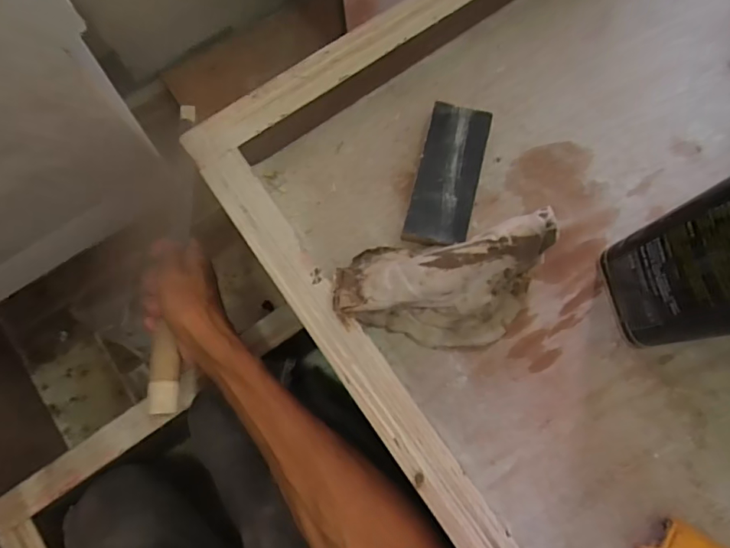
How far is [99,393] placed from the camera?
2.427ft

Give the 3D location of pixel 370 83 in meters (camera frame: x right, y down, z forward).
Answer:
(0.005, -0.176, 0.466)

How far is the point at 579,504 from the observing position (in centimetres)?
38.2

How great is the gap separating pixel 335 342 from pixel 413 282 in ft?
0.235

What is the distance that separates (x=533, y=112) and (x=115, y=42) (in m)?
0.685

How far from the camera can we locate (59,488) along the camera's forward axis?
52.3cm

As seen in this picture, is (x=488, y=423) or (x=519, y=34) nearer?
(x=488, y=423)

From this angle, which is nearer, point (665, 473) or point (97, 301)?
point (665, 473)

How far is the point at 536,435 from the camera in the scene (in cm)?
39.4

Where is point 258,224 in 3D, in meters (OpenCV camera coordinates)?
(-0.083, -0.038, 0.392)

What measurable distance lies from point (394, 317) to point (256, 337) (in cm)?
22.1

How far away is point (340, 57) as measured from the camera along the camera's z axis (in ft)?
1.393

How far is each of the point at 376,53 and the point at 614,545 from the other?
42.8 centimetres

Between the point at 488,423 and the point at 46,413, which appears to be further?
the point at 46,413

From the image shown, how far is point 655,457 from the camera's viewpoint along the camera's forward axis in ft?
1.279

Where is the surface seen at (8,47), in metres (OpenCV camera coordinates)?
(-0.215, -0.137, 0.304)

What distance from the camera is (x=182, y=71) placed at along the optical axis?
879 mm

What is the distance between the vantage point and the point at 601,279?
16.52 inches

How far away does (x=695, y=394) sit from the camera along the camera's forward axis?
40.0 cm

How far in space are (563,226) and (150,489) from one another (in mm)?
461

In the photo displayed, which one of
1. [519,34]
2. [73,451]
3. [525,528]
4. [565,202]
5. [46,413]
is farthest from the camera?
[46,413]

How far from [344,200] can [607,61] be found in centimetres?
29.0

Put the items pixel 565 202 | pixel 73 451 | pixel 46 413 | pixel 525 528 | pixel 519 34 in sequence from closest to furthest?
pixel 525 528
pixel 565 202
pixel 519 34
pixel 73 451
pixel 46 413
